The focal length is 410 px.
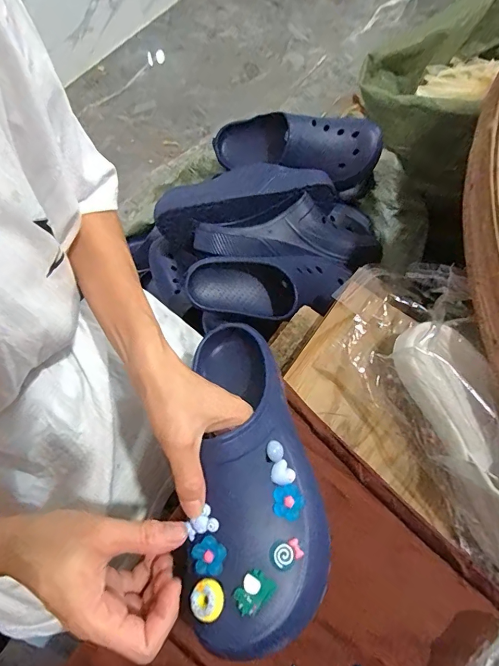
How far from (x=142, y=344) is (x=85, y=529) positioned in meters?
0.130

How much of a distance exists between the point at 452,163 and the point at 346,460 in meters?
0.846

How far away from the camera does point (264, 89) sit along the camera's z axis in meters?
1.535

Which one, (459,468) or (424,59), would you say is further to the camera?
(424,59)

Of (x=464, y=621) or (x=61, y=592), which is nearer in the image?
(x=61, y=592)

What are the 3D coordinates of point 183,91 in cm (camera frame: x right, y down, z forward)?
(-25.7, -94.3, 160.1)

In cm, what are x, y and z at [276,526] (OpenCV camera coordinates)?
(1.9, 13.8, 29.3)

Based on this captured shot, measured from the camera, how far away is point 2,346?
27.9 centimetres

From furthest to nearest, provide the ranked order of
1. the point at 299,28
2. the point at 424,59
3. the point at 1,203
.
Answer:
the point at 299,28, the point at 424,59, the point at 1,203

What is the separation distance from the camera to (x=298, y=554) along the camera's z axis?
0.938 ft

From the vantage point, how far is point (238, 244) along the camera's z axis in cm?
62.6

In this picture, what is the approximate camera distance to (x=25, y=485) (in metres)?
0.401

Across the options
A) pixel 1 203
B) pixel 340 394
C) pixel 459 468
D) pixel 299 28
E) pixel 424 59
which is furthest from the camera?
pixel 299 28

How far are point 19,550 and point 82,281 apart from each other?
20.8 cm

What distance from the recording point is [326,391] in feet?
1.393

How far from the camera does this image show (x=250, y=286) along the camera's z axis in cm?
62.3

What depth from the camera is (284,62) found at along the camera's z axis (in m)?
1.644

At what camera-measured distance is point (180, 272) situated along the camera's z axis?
81.2 centimetres

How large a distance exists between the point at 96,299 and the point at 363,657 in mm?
380

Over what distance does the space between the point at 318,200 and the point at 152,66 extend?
56.51 inches

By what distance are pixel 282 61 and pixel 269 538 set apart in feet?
6.010

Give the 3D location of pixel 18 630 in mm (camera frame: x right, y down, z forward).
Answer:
(-254, 326, 450)

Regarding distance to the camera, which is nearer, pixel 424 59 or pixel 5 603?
pixel 5 603
